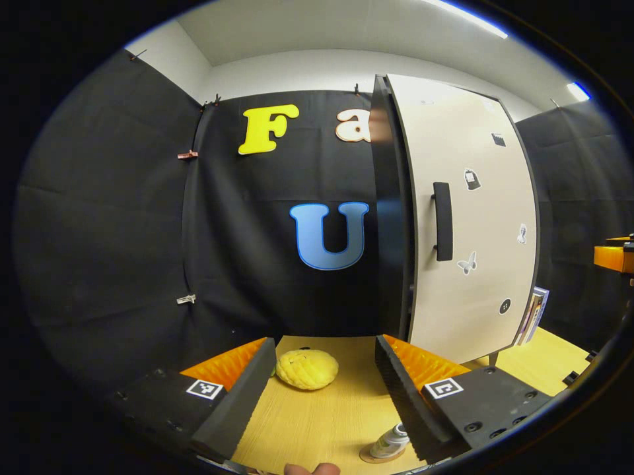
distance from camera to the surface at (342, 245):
82.5cm
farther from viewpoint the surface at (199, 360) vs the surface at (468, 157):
The surface at (199, 360)
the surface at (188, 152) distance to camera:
75.2cm
